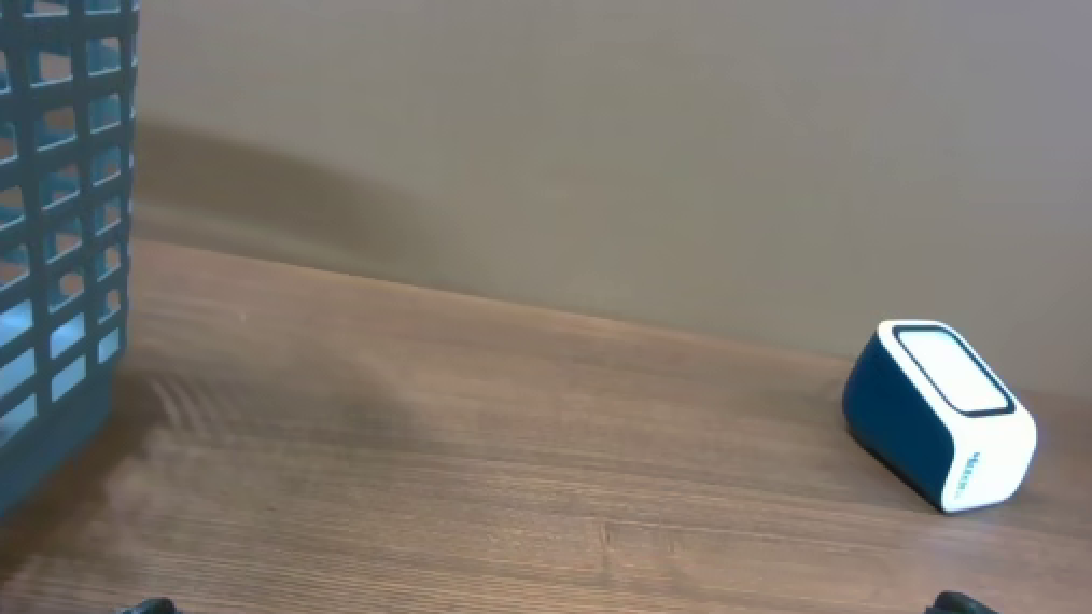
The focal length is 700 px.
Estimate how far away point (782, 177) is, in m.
0.579
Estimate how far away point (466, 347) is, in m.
0.532
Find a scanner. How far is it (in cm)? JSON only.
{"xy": [940, 414], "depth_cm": 45.0}
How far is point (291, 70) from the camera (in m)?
0.530
